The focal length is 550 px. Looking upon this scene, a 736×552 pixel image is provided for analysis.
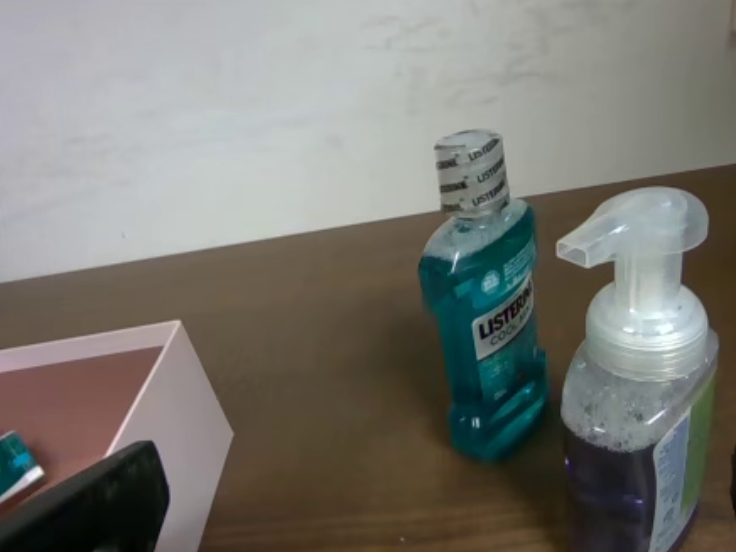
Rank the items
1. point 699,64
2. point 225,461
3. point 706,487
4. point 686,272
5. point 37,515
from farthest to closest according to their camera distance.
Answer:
point 699,64 > point 686,272 > point 225,461 > point 706,487 > point 37,515

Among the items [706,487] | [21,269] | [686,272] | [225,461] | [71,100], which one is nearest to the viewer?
[706,487]

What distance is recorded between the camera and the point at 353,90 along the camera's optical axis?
0.566 meters

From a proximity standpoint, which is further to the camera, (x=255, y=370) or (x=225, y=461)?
(x=255, y=370)

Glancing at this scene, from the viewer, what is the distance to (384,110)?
574mm

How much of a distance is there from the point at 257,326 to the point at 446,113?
0.291 metres

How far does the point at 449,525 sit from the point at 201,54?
49.3cm

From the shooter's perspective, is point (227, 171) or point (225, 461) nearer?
point (225, 461)

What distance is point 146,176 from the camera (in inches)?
24.70

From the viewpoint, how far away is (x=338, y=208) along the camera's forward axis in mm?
632

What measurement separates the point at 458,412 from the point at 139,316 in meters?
0.374

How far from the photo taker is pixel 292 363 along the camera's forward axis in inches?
16.95

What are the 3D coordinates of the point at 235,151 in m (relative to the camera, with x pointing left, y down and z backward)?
(0.141, -0.135, -0.606)

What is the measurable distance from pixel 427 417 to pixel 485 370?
0.084 m

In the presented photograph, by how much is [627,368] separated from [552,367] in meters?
0.185

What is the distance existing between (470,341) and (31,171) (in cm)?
57.2

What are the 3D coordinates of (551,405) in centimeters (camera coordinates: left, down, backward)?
(-11.3, 8.0, -32.8)

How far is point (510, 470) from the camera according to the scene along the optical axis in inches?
11.62

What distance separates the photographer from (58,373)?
0.341m

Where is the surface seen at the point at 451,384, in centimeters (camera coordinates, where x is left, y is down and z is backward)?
(-4.5, 5.8, -29.1)

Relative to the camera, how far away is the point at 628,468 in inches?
7.31

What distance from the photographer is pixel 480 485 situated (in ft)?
0.956
